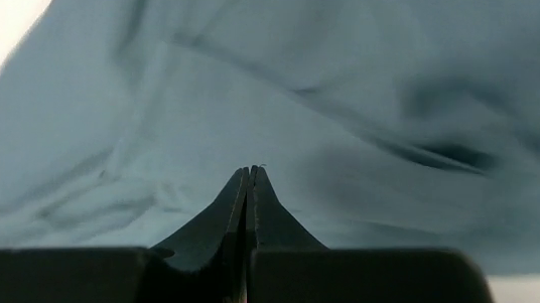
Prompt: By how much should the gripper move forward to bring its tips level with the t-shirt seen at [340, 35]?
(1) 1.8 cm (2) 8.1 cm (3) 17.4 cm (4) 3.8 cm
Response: 2

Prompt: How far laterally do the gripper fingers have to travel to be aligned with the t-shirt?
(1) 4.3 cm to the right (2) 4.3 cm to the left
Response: 1

